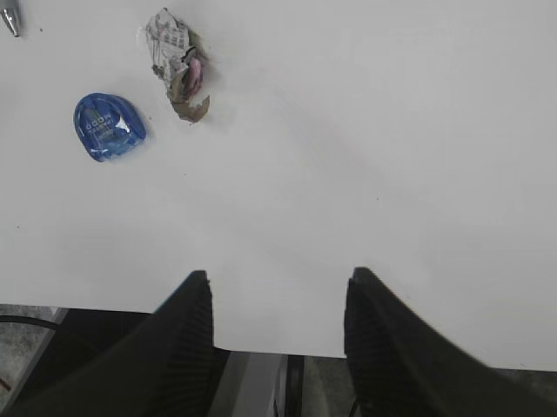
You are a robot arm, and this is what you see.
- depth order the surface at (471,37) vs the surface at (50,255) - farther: the surface at (50,255)
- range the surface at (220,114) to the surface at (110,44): 8.3 cm
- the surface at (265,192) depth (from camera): 28.4 cm
